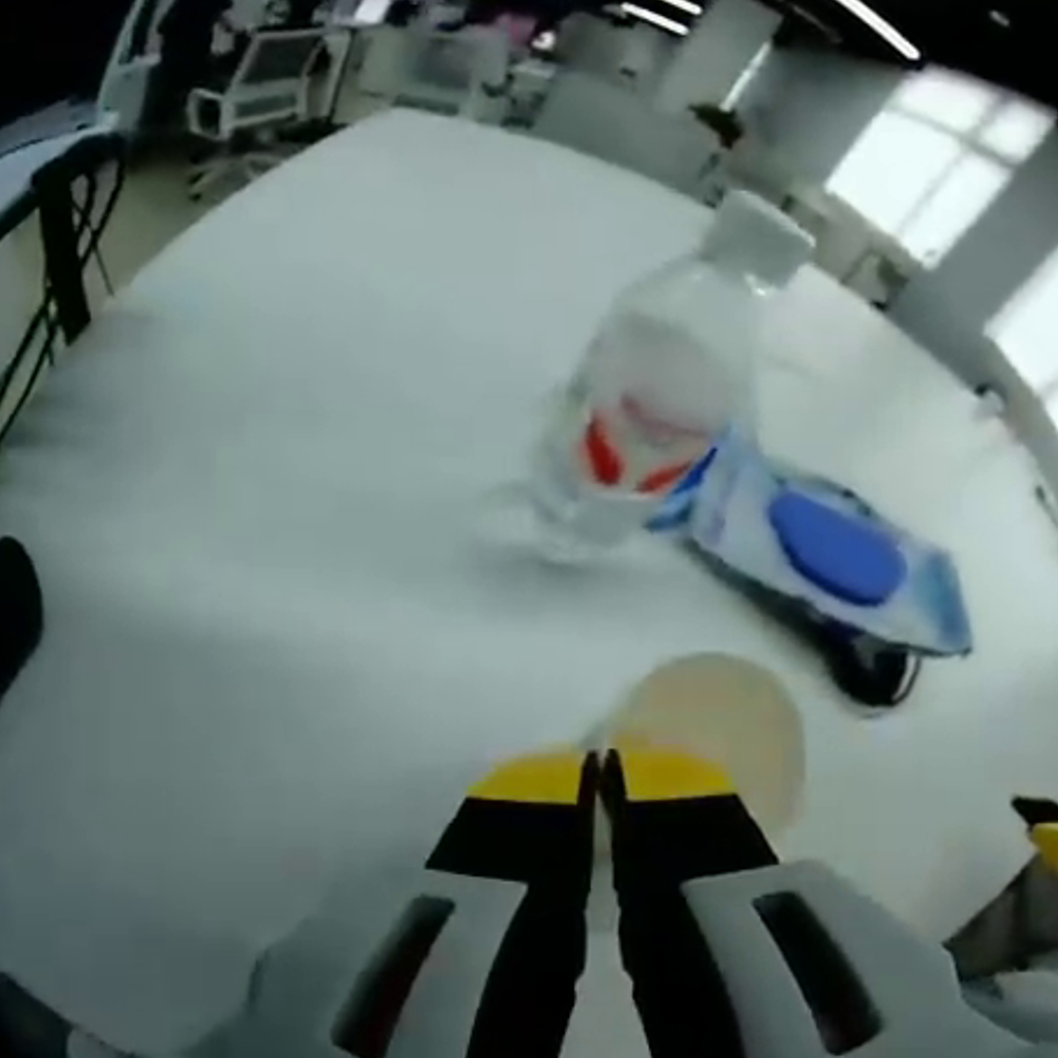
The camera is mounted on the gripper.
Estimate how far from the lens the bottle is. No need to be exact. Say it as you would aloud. fifteen centimetres
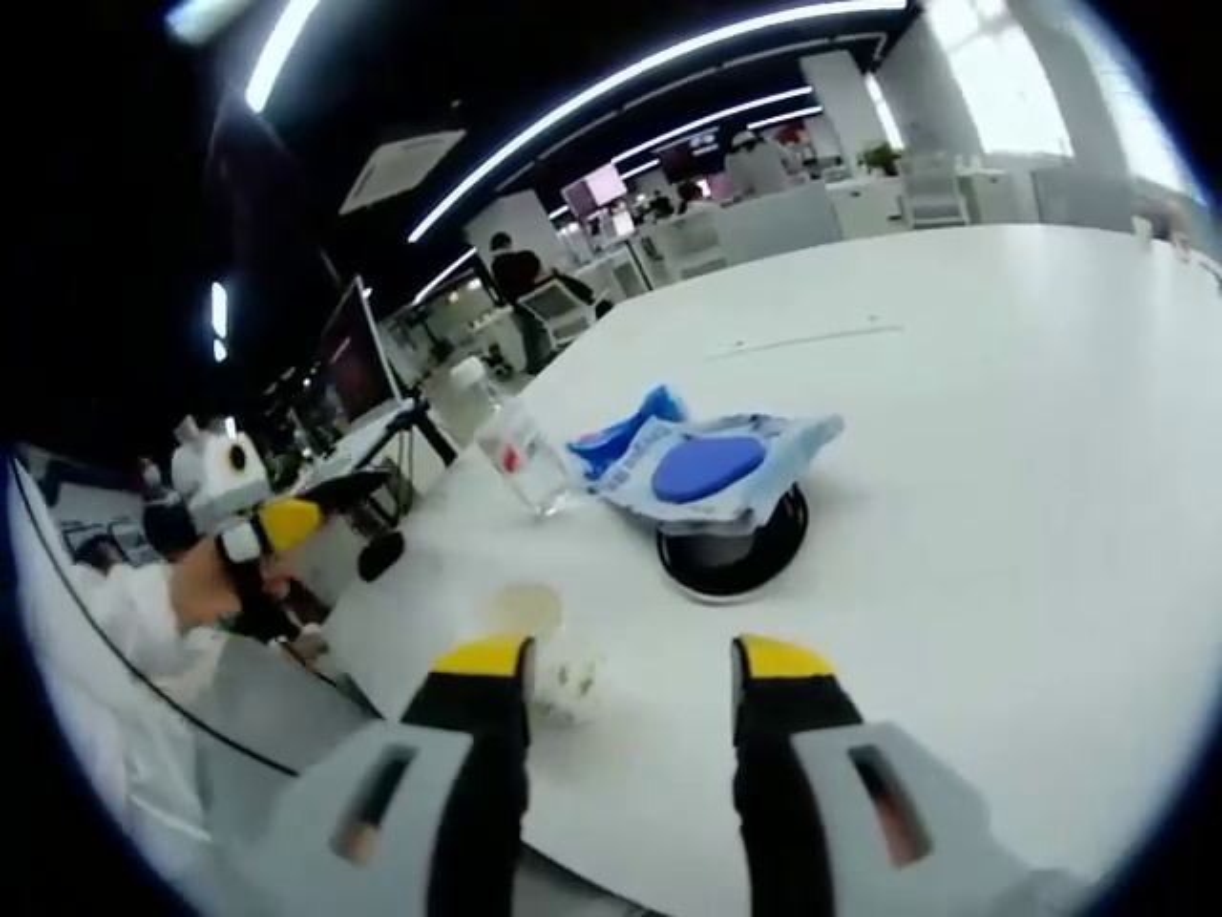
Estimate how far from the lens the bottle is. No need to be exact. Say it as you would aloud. thirty-six centimetres
